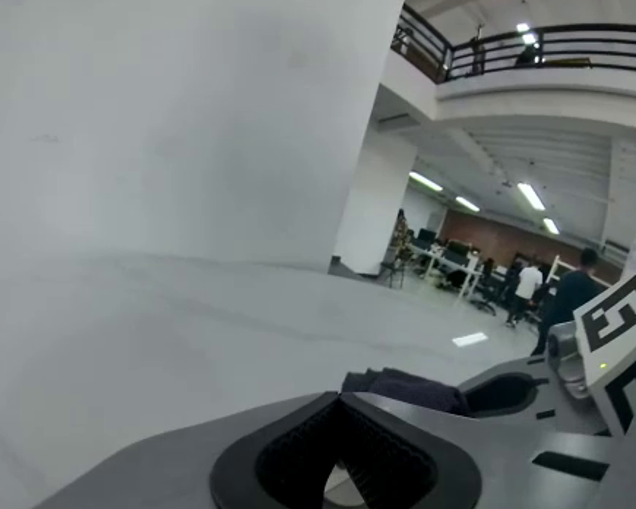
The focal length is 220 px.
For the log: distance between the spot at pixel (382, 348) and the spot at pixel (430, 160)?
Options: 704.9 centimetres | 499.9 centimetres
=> 499.9 centimetres
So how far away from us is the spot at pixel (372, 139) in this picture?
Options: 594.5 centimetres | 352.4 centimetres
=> 352.4 centimetres
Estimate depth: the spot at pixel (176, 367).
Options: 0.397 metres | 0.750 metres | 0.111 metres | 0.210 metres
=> 0.210 metres
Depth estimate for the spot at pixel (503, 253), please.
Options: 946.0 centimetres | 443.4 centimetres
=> 443.4 centimetres
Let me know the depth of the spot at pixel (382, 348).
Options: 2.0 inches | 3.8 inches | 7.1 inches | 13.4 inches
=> 13.4 inches
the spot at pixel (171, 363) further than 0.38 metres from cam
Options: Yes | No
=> No
